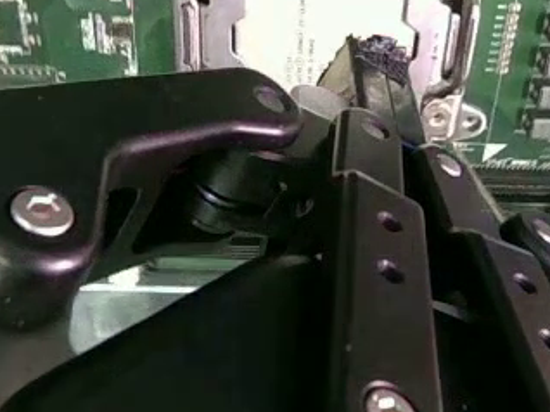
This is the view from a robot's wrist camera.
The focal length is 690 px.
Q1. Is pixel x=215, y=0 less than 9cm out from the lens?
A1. No.

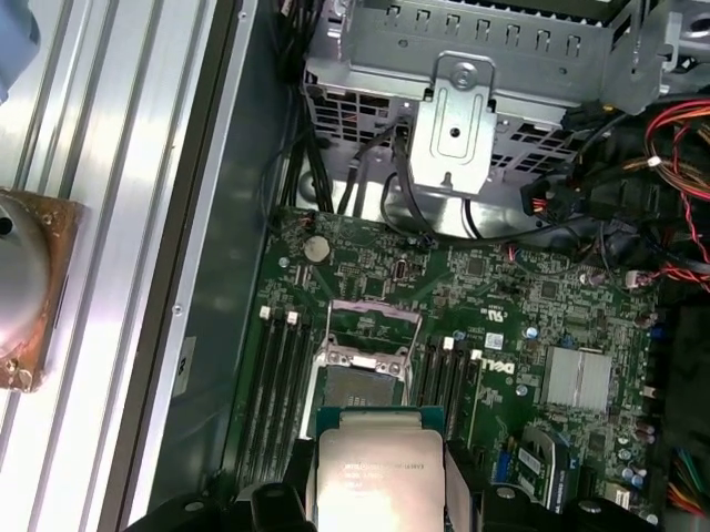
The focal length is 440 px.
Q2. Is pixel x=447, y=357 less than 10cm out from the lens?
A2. No.

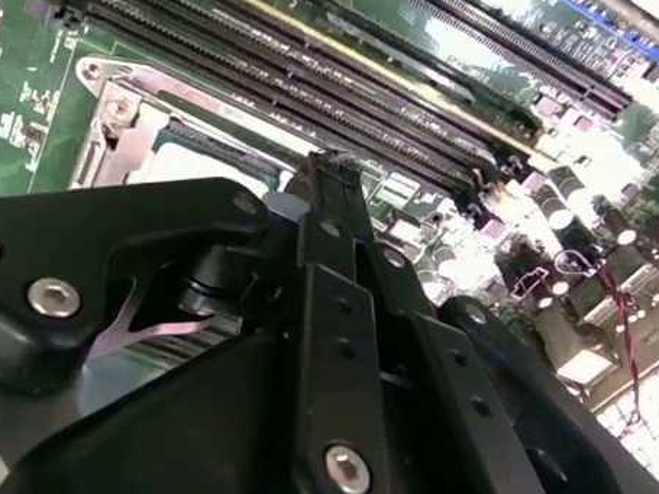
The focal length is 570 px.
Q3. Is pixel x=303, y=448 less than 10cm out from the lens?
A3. Yes.

